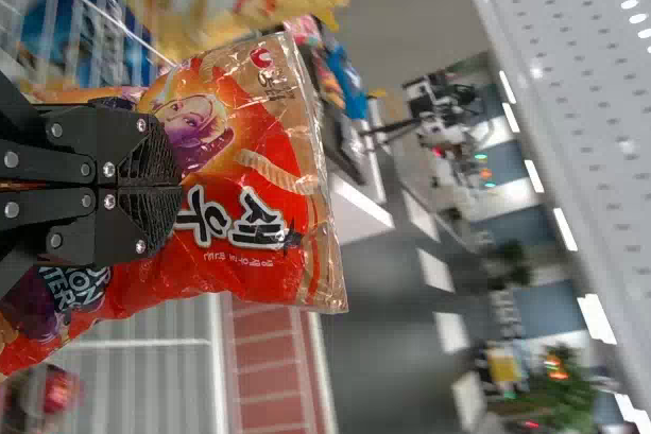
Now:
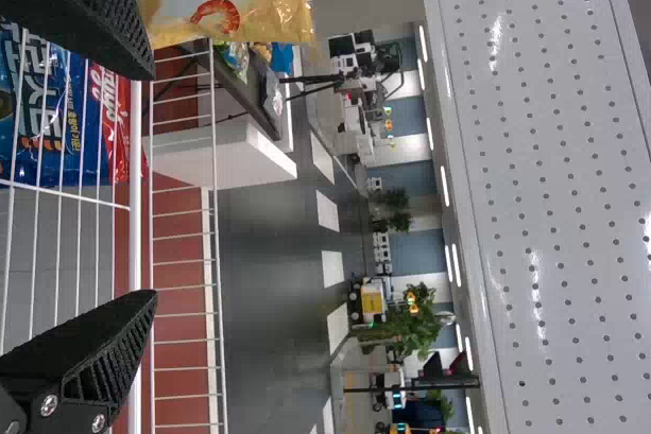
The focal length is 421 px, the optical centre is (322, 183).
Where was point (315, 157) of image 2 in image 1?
[413, 215]
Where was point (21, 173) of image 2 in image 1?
hidden
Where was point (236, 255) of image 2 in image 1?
[343, 319]
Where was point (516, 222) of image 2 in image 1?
[598, 112]
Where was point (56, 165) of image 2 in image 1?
hidden
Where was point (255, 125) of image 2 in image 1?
[342, 178]
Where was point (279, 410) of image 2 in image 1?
out of view
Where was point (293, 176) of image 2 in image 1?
[388, 226]
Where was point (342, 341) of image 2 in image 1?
[477, 417]
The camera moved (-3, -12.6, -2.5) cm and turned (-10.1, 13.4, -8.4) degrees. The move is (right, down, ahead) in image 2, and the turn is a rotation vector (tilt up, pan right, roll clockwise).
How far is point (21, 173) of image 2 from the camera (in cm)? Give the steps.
Match in image 1: hidden, so can't triangulate
Depth ≈ 41.2 cm
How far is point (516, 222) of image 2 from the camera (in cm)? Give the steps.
Match in image 1: (598, 112)
Lens distortion: small
Without the rotation = (598, 112) rotated by (10.1, -13.4, 8.4) degrees = (493, 77)
Disparity in y = 77 − 222 = -145 px
Pixels from centre = 77 − 183 = -106 px
Depth = (focal length × move down − pixels from centre × move ahead) / disparity = (421 × (-12.6) − (-106) × (-2.5)) / (-145) = (-5304.6 − 265) / (-145) = -5569.6 / (-145) = 38.4 cm
